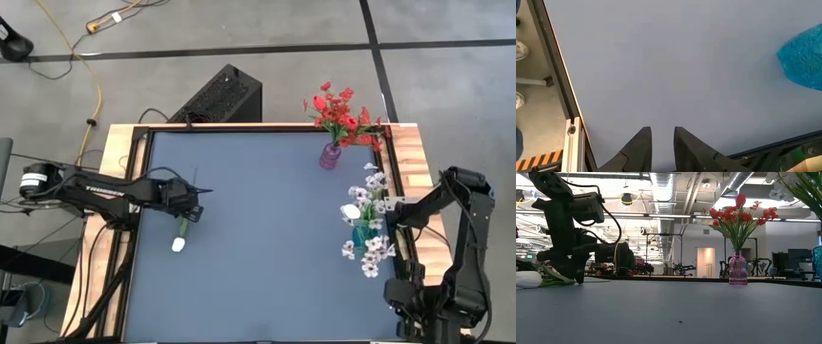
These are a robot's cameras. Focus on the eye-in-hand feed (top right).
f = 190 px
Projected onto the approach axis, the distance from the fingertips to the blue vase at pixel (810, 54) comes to 10 cm.
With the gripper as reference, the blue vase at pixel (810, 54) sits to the right.
